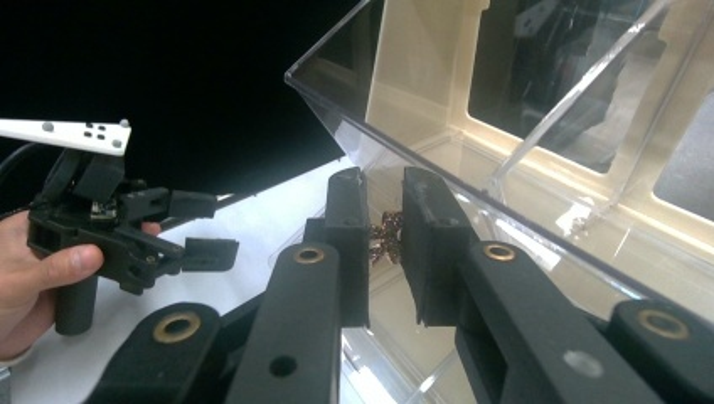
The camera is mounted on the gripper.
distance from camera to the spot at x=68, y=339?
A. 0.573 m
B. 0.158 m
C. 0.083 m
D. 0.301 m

D

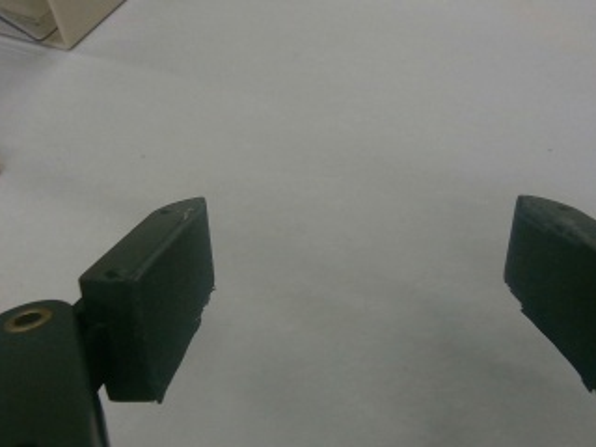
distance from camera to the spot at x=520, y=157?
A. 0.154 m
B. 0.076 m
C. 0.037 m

A

